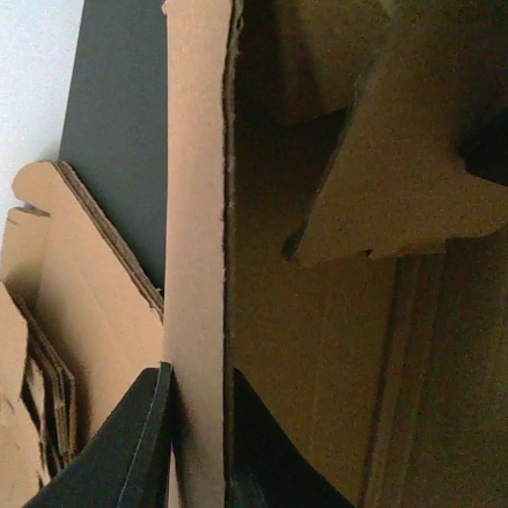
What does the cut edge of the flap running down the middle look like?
It looks rough and slightly ragged, with a darker line along it.
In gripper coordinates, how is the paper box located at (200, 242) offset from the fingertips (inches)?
0.1 inches to the right; 1.5 inches up; 0.2 inches back.
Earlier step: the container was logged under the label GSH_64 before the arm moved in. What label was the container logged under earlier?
It was logged under the label GSH_64.
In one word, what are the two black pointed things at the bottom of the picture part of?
Gripper
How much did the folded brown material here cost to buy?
Can't tell from the photo.
